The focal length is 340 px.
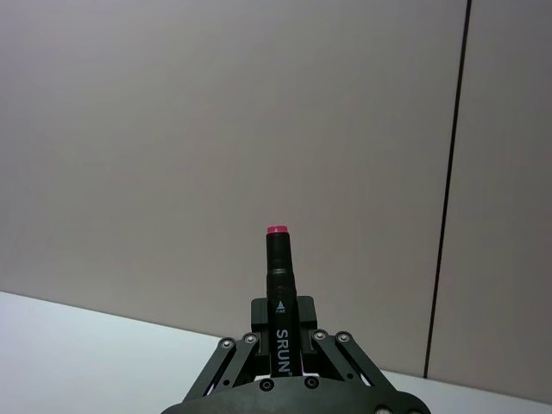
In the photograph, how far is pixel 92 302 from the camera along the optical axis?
61.2 centimetres

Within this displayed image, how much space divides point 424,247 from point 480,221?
0.220 feet

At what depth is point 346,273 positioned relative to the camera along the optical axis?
1.469 feet

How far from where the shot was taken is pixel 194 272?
0.527 metres

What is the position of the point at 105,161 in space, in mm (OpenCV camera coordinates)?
(-262, -71, 525)

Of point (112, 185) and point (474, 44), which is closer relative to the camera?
point (474, 44)

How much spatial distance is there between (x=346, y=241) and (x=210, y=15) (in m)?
0.330

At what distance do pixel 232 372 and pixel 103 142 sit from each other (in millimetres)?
491

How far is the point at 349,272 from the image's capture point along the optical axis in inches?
17.53

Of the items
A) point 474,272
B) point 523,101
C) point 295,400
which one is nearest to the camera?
point 295,400

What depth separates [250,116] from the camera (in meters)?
0.436

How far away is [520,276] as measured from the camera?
379 millimetres

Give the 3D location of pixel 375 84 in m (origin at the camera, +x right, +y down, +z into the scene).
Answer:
(0.114, -0.138, 0.380)

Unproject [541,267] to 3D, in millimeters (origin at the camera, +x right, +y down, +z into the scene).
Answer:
(293, 67, 370)

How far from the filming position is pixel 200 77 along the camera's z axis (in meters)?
0.444

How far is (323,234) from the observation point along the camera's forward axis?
17.47 inches

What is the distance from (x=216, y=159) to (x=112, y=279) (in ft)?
0.992

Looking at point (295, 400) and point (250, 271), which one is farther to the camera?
point (250, 271)

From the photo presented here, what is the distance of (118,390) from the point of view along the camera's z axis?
438 millimetres

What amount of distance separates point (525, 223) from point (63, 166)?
651 mm

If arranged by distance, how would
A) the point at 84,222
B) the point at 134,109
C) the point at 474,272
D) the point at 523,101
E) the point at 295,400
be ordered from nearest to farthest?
the point at 295,400
the point at 523,101
the point at 474,272
the point at 134,109
the point at 84,222

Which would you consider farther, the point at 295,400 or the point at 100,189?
the point at 100,189

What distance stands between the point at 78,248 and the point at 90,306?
0.367ft
